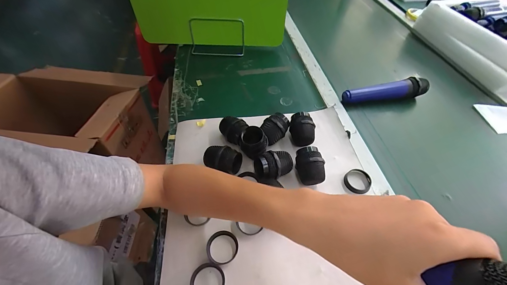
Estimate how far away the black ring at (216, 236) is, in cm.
31.4
